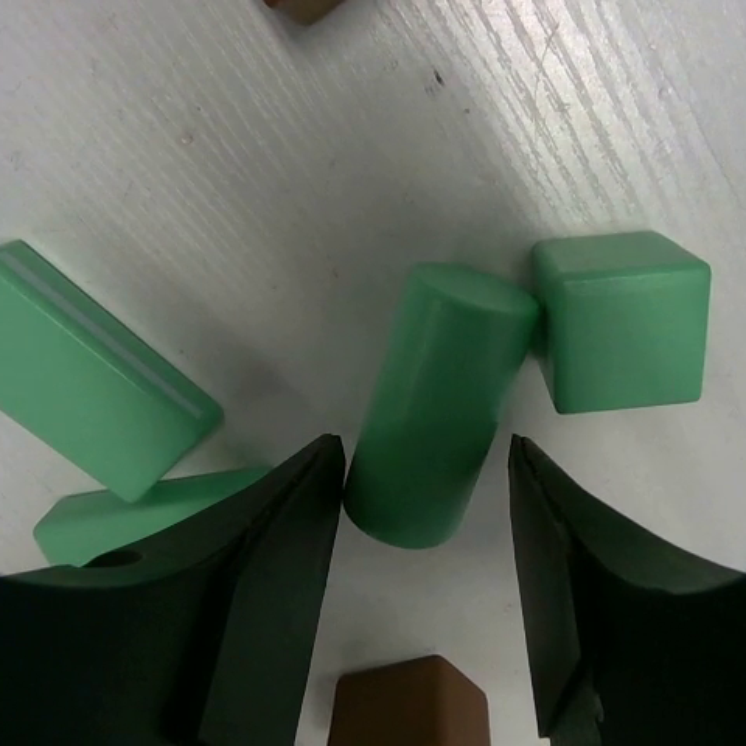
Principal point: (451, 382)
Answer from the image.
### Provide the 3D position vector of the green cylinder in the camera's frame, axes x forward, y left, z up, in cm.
(12.3, 0.2, -0.5)

